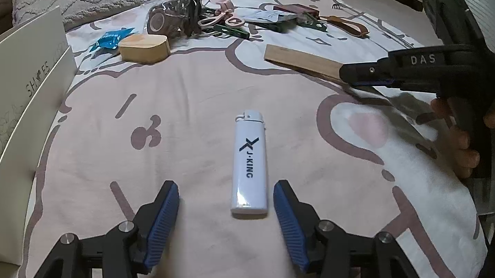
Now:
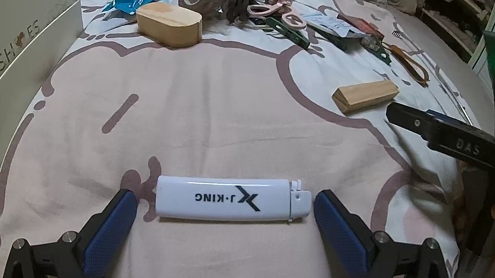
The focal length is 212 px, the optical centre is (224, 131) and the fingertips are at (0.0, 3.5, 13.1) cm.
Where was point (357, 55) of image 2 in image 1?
[292, 32]
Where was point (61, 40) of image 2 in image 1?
[65, 77]
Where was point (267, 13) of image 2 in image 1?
[214, 22]
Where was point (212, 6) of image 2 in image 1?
[172, 27]
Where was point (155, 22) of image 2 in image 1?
[135, 48]
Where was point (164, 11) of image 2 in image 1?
[139, 40]
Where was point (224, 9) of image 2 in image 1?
[182, 28]
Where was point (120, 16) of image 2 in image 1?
[104, 52]
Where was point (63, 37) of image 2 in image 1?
[66, 75]
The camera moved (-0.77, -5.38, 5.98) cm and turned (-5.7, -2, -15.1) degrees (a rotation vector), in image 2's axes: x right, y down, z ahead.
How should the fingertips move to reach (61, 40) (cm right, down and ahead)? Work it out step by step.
Match in image 1: (65, 77)
Lens distortion: too large to triangulate
Estimated depth: about 16.3 cm
Right of the camera: about -17.6 cm
Down from the camera: about -9.9 cm
Offset = (right, down, depth) - fingertips = (-17.6, -9.9, 16.3) - (0.0, 3.5, 13.1) = (-17.6, -13.4, 3.2) cm
If I closed now, would that point be between the fingertips? no
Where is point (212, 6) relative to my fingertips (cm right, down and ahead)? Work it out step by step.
Match in image 1: (172, 27)
Lens distortion: too large to triangulate
Estimated depth: about 18.6 cm
Right of the camera: about -1.2 cm
Down from the camera: about -12.6 cm
Offset = (right, down, depth) - fingertips = (-1.2, -12.6, 18.6) - (0.0, 3.5, 13.1) = (-1.2, -16.1, 5.5) cm
If I closed now, would that point be between the fingertips? no
